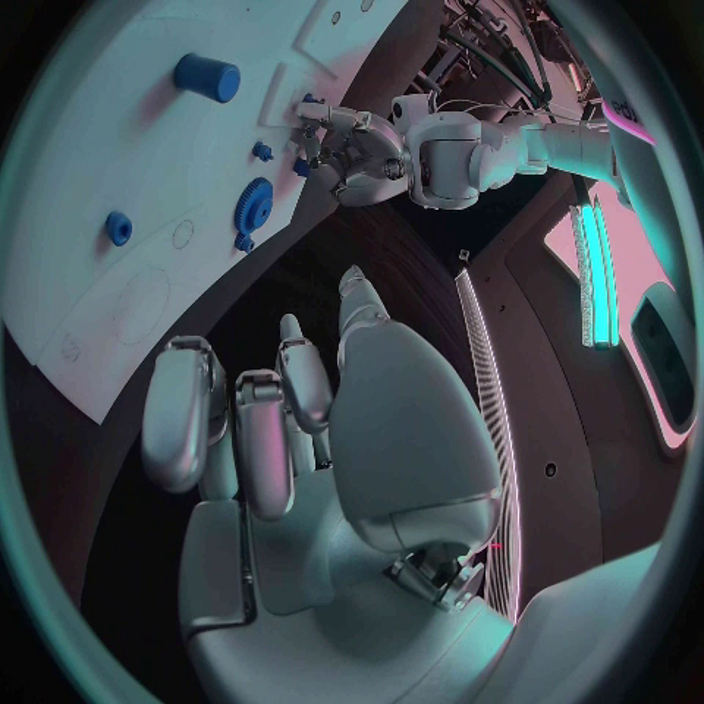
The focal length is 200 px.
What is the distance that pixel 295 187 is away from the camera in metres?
0.286

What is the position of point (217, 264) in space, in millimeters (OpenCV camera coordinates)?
(-164, -89, 213)

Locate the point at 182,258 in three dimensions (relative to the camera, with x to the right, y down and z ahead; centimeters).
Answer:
(-15.6, -7.1, 14.3)

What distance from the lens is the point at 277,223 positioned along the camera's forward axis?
1.039 feet

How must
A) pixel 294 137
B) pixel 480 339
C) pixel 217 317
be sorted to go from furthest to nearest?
pixel 480 339, pixel 217 317, pixel 294 137

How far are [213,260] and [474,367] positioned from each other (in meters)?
2.015

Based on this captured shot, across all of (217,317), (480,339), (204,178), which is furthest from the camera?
(480,339)

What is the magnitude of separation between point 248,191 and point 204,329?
0.203 metres

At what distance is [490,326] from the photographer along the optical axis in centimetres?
174.2

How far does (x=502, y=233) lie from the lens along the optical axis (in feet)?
7.063

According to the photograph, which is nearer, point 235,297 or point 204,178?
point 204,178

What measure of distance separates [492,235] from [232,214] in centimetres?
323.9

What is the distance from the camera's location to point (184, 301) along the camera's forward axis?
0.179 metres

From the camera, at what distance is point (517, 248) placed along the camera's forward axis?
1842 mm

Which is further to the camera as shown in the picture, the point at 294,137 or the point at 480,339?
the point at 480,339

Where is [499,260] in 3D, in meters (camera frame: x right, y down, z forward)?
(1.993, -0.952, 2.028)

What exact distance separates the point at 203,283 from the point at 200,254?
44 mm

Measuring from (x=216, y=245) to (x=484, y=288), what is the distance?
2.667m

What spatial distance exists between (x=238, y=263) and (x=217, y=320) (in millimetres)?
99

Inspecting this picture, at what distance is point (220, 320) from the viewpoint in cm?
32.7

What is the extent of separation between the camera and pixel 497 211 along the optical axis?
6.680 feet

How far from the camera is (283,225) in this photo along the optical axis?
34.8 centimetres
